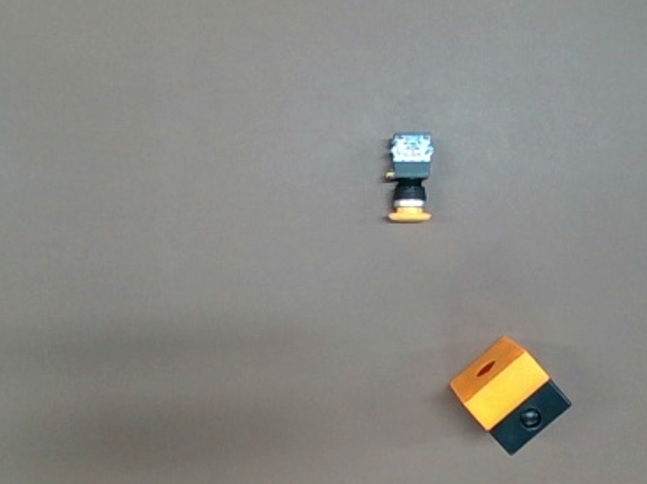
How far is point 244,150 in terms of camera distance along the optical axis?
2.124 feet

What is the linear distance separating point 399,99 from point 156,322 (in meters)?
0.313

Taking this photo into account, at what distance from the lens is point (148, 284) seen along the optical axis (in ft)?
2.145

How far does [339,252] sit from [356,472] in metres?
0.220

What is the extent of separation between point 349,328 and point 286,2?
30.6 cm

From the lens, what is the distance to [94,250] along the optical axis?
25.70 inches

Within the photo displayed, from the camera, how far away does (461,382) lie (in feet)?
2.081

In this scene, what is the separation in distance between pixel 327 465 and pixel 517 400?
0.202 metres

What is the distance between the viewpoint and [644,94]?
2.106 feet

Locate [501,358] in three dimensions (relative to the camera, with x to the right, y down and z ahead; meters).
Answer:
(0.161, 0.106, 0.610)

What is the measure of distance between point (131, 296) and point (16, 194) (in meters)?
0.144

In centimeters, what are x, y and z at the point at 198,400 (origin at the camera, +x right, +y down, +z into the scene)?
(-12.3, 15.6, 65.9)

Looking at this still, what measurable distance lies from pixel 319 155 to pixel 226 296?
160mm

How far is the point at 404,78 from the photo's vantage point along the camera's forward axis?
643mm

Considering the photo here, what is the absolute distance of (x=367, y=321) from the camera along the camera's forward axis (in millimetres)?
654

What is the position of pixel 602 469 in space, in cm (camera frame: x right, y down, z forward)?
(27.9, 22.7, 66.0)

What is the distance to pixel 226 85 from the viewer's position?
2.114 ft

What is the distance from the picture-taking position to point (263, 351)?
0.656 metres
